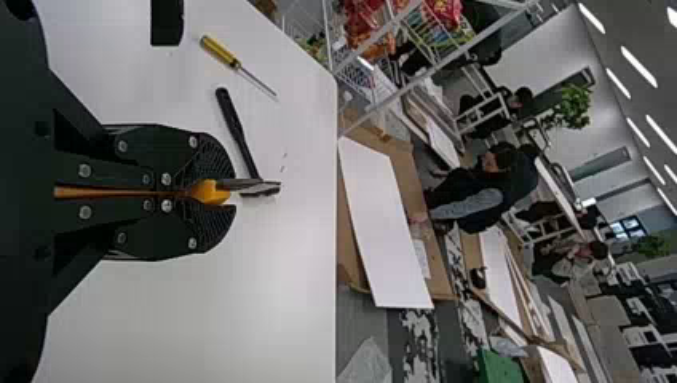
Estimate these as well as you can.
closest between the spot at pixel x=390, y=299 and the screwdriver @ x=219, y=51:
The screwdriver @ x=219, y=51
distant one of the spot at pixel x=423, y=318, the spot at pixel x=604, y=339:
The spot at pixel x=604, y=339
range to the spot at pixel x=136, y=64:
0.5 meters
the spot at pixel x=136, y=64 to the spot at pixel x=390, y=299 straight line:
1.7 meters
lens-to-spot at pixel x=404, y=147 distance:
2.9 meters
true distance the spot at pixel x=457, y=308 to the screwdriver @ x=219, y=51:
2.4 meters
the spot at pixel x=457, y=308 z-depth:
2.5 meters
